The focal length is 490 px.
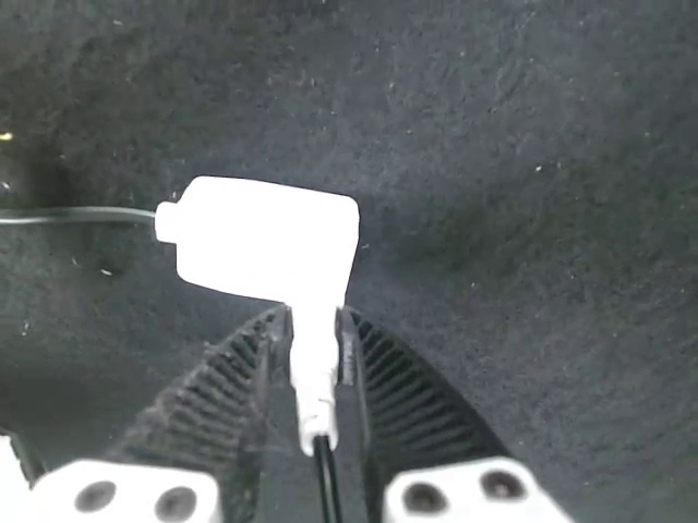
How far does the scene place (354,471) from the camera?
0.209m

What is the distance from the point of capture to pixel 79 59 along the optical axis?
0.411ft

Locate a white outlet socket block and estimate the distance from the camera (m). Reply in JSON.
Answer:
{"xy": [267, 241], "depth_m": 0.139}

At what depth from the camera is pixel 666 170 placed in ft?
0.438

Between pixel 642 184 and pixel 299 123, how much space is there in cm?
9.5

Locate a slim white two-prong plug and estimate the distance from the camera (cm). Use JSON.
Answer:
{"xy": [314, 376], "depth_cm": 11.6}

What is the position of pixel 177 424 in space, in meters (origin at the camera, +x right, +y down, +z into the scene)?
(-0.029, 0.030, 0.088)

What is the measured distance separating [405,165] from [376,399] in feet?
0.221

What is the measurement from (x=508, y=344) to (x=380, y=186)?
73mm

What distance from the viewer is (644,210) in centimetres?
14.0

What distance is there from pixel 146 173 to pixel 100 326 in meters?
0.065

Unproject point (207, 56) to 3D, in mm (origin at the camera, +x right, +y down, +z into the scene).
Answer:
(-34, -49, 124)

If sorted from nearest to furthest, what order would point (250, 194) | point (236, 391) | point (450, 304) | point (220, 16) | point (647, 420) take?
1. point (236, 391)
2. point (220, 16)
3. point (250, 194)
4. point (450, 304)
5. point (647, 420)

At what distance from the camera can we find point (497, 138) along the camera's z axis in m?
0.131

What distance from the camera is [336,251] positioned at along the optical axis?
5.46 inches

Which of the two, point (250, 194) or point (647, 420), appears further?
point (647, 420)

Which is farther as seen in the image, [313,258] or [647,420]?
[647,420]

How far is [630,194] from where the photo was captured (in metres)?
0.138

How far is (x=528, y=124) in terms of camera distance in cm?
12.9
